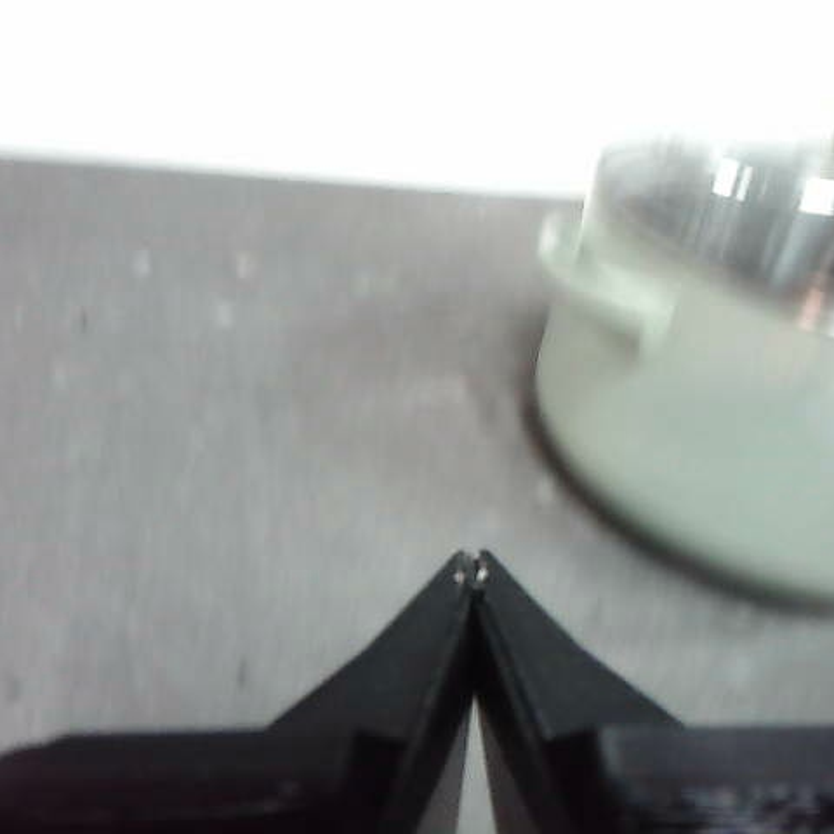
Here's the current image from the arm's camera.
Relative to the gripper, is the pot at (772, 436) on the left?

No.

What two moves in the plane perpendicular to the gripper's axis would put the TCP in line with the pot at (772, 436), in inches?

Go 4.6 inches to the right and 1.6 inches down.

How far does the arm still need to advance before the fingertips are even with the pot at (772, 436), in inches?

Around 6.6 inches to go.

